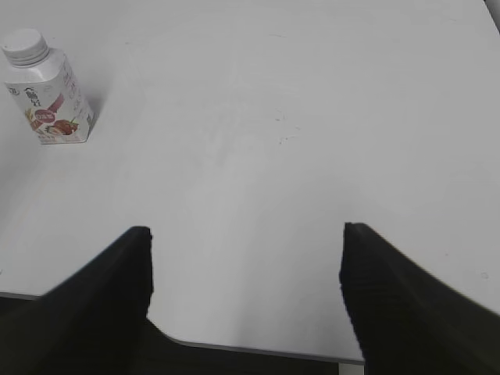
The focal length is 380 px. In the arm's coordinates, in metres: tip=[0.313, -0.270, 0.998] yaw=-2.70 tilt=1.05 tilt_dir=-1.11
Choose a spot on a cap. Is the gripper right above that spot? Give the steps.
Cap: pixel (25, 47)
Where the gripper would land: (250, 370)
Error right in the picture: about -0.200 m
Error up in the picture: about 0.251 m
Picture right, in the arm's axes = (cos(yaw), sin(yaw)) = (cos(-2.70), sin(-2.70)) = (-0.904, -0.427)
Picture up, in the arm's axes = (-sin(yaw), cos(yaw)) = (0.427, -0.904)
Move = error right * picture right + error up * picture up = -0.200 * (-0.904, -0.427) + 0.251 * (0.427, -0.904) = (0.288, -0.142) m
New position = tip + move = (0.313, -0.270) + (0.288, -0.142) = (0.601, -0.412) m
Length of the move = sqrt(0.288^2 + (-0.142)^2) = 0.321 m
Lined up (within 0.02 m)? 0.321 >= 0.02, so no
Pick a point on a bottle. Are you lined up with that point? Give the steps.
Bottle: pixel (41, 81)
Where the gripper would land: (250, 370)
Error right in the picture: about -0.194 m
Error up in the picture: about 0.239 m
Picture right, in the arm's axes = (cos(yaw), sin(yaw)) = (cos(-2.70), sin(-2.70)) = (-0.904, -0.427)
Picture up, in the arm's axes = (-sin(yaw), cos(yaw)) = (0.427, -0.904)
Move = error right * picture right + error up * picture up = -0.194 * (-0.904, -0.427) + 0.239 * (0.427, -0.904) = (0.277, -0.133) m
New position = tip + move = (0.313, -0.270) + (0.277, -0.133) = (0.590, -0.403) m
Length of the move = sqrt(0.277^2 + (-0.133)^2) = 0.307 m
Lined up (within 0.02 m)? 0.307 >= 0.02, so no
